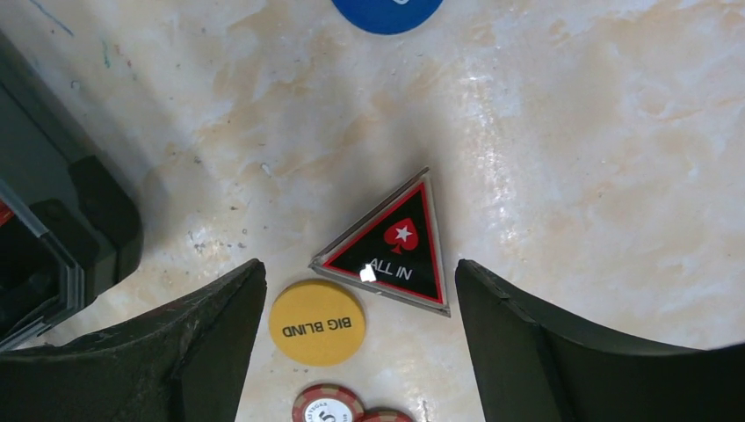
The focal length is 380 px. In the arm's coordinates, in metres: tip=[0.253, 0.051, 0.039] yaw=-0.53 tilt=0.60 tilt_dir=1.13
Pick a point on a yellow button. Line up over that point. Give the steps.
Yellow button: at (316, 316)
Going straight down, the gripper lands at: (366, 246)
Gap right in the image: about -0.023 m
Gap up in the image: about -0.039 m
Image right, in the arm's axes = (cos(yaw), sin(yaw)) = (cos(-0.53), sin(-0.53)) = (0.863, -0.506)
Image up, in the arm's axes = (-sin(yaw), cos(yaw)) = (0.506, 0.863)
Move = gap right * image right + gap up * image up = -0.023 * (0.863, -0.506) + (-0.039) * (0.506, 0.863) = (-0.040, -0.022) m
Goal = tip + move = (0.253, 0.051) + (-0.040, -0.022) = (0.213, 0.029) m
Length of the move = sqrt((-0.040)^2 + (-0.022)^2) = 0.046 m
Lined up before the move (within 0.02 m)? 0.046 >= 0.02, so no
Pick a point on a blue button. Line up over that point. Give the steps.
Blue button: at (384, 17)
Going straight down, the gripper lands at: (366, 246)
Gap right in the image: about 0.007 m
Gap up in the image: about 0.093 m
Image right, in the arm's axes = (cos(yaw), sin(yaw)) = (cos(-0.53), sin(-0.53)) = (0.863, -0.506)
Image up, in the arm's axes = (-sin(yaw), cos(yaw)) = (0.506, 0.863)
Move = gap right * image right + gap up * image up = 0.007 * (0.863, -0.506) + 0.093 * (0.506, 0.863) = (0.053, 0.077) m
Goal = tip + move = (0.253, 0.051) + (0.053, 0.077) = (0.306, 0.128) m
Length of the move = sqrt(0.053^2 + 0.077^2) = 0.093 m
Lined up before the move (within 0.02 m)? 0.093 >= 0.02, so no
